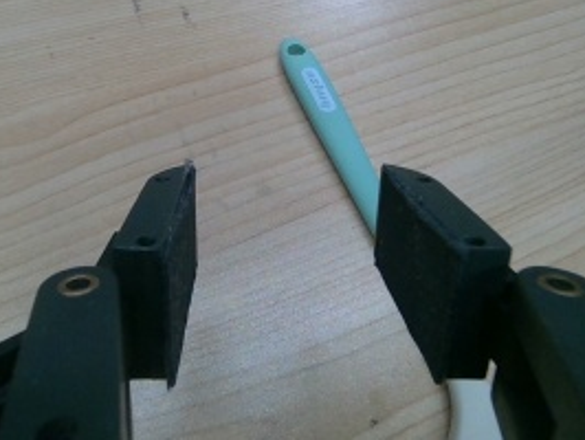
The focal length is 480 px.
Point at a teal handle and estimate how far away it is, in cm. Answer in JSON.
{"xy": [311, 82], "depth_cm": 19.1}
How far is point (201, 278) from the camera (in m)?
0.156
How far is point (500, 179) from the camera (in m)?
0.177
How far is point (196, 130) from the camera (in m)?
0.189
